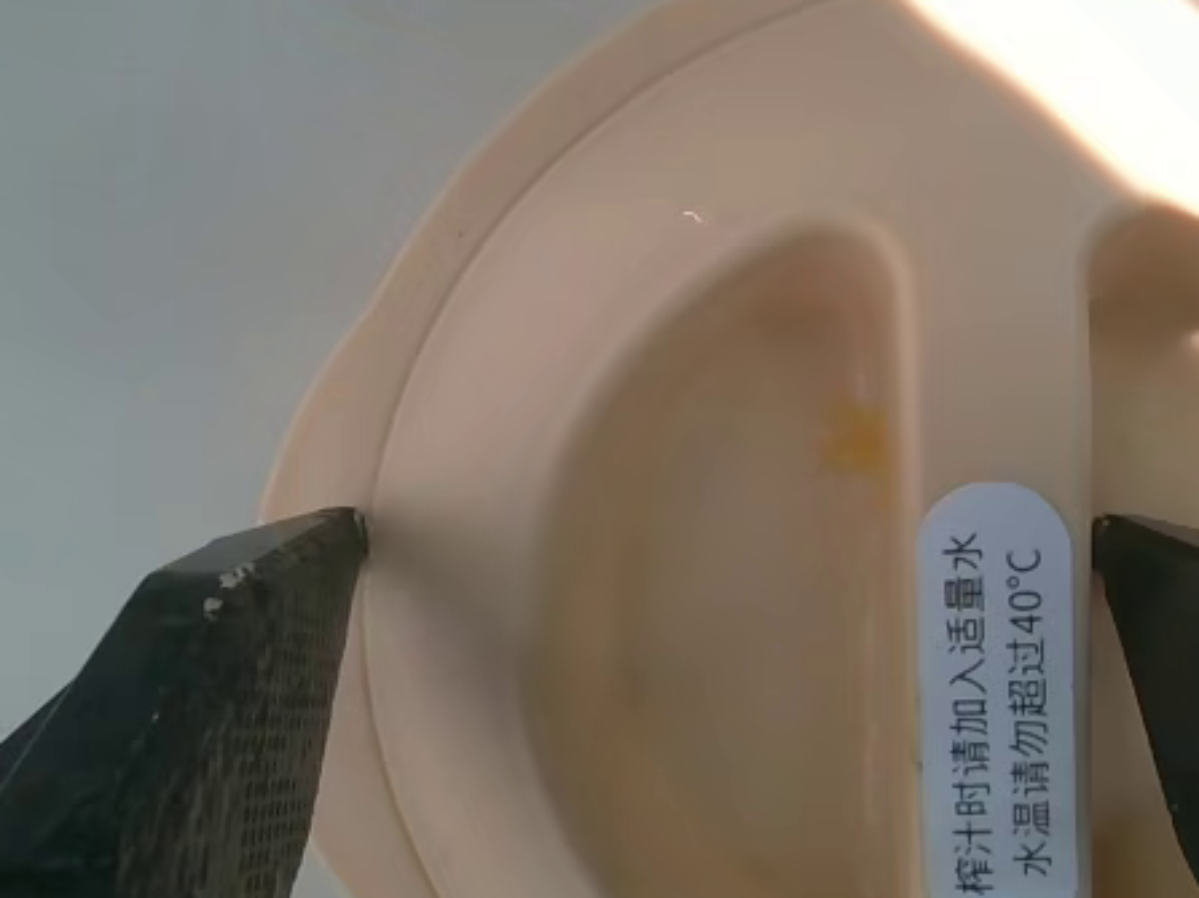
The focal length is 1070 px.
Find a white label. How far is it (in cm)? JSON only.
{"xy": [996, 548], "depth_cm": 8.8}
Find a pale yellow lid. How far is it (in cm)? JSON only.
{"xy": [1079, 199], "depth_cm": 9.1}
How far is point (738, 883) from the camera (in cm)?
10.4
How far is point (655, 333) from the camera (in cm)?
9.5
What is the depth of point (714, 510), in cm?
10.5
